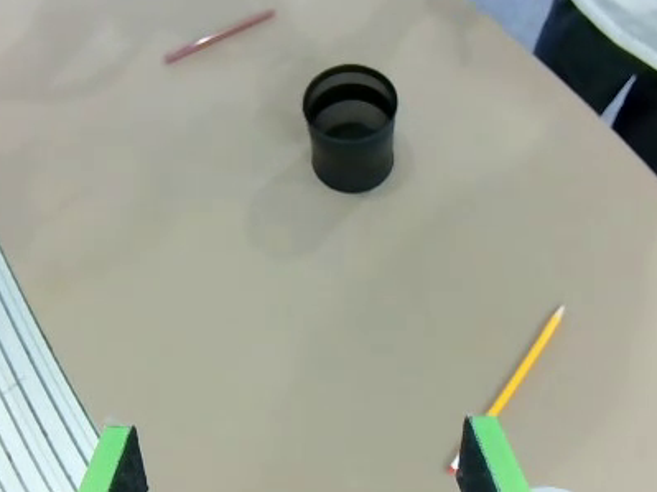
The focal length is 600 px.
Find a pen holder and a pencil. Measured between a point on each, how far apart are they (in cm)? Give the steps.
Pen holder: at (348, 102), depth ≈ 55.1 cm
Pencil: at (549, 329), depth ≈ 50.9 cm
Difference in the image plane ≈ 27.8 cm
Depth difference = 55.1 - 50.9 = 4.2 cm
Total distance = √(difference in the image plane² + depth difference²) = √(27.8² + 4.2²) = 28.1 cm
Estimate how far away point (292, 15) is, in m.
0.67
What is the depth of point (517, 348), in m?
0.51
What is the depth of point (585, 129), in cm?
57.7
